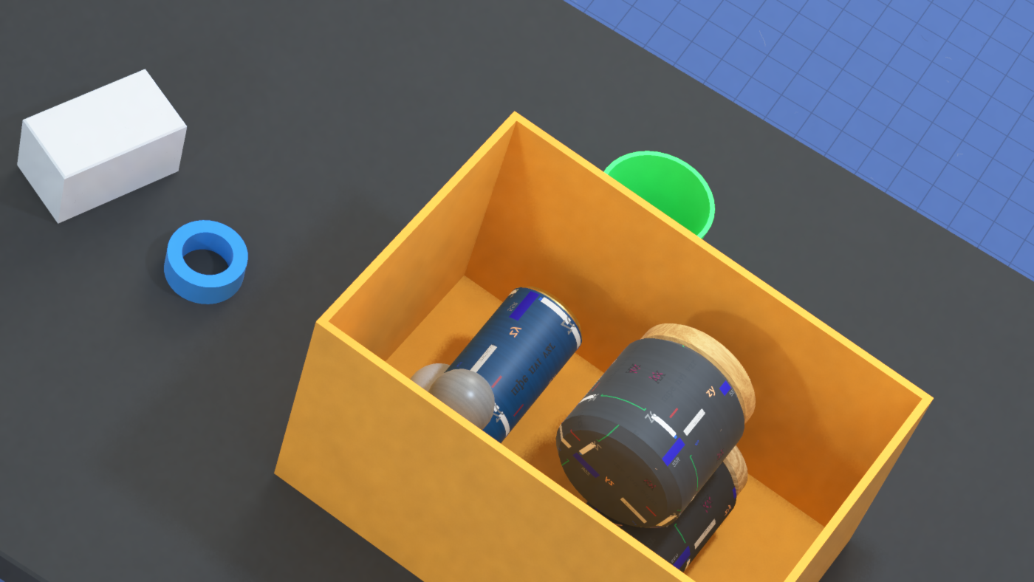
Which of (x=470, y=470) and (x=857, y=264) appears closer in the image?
(x=470, y=470)

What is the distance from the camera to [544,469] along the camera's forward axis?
195.0cm

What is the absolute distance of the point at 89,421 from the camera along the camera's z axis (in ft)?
6.258

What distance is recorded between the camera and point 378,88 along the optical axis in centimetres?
209.0

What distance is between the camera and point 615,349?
1.975 m

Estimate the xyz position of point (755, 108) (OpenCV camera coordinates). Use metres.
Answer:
(0.224, -0.172, 2.977)

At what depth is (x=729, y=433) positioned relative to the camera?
183.4cm

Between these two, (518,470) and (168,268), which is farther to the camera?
(168,268)

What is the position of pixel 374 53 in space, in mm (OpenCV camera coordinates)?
(-95, -158, 2105)

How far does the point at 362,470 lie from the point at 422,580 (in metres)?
0.088

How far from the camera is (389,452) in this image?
182.0cm

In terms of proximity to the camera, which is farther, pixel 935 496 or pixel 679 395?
pixel 935 496

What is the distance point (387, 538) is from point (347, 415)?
10.2cm

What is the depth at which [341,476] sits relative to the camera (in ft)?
6.131

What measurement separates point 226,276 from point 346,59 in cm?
21.0

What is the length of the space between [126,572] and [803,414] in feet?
1.358

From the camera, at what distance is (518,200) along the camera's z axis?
6.339 feet
